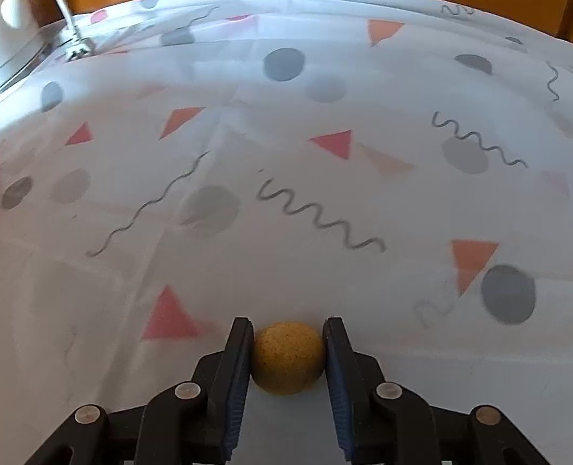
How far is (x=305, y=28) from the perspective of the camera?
0.21 meters

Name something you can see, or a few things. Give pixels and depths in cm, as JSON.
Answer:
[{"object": "small round yellow-brown fruit", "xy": [287, 357], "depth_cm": 10.3}]

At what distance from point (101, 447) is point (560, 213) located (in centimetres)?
22.8

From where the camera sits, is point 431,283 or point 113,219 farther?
point 113,219

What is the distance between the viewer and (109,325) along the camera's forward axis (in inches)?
5.15

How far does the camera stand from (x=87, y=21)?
1.080ft

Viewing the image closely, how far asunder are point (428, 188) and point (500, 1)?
0.26m

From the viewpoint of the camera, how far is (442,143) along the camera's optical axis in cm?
17.7

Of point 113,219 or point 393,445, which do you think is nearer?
point 393,445

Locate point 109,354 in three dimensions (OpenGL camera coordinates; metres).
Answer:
(-0.077, -0.053, -0.124)

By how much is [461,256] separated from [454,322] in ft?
0.11

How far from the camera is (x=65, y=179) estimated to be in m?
0.18

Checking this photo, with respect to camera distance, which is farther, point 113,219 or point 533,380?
point 113,219

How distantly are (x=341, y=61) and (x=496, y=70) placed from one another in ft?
0.38

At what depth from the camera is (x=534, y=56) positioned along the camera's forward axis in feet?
0.56

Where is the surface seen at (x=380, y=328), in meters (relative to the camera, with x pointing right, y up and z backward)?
(0.037, -0.038, -0.125)

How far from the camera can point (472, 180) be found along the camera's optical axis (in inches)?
6.37

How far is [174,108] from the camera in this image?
0.695 ft
